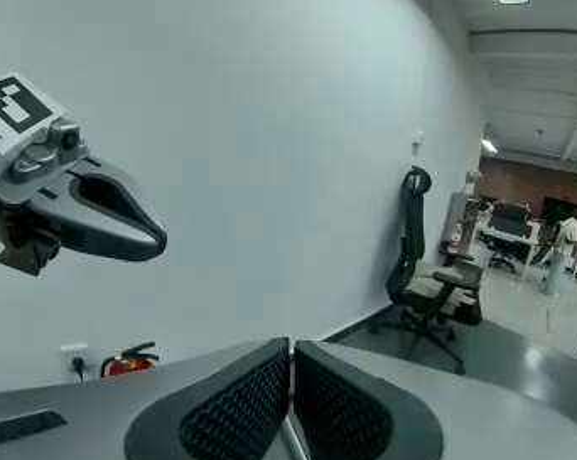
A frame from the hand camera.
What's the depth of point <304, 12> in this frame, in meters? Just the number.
0.744
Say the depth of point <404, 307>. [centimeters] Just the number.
194.0
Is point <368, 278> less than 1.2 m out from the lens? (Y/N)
N
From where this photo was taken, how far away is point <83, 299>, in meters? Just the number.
0.616
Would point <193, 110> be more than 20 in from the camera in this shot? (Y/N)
Y
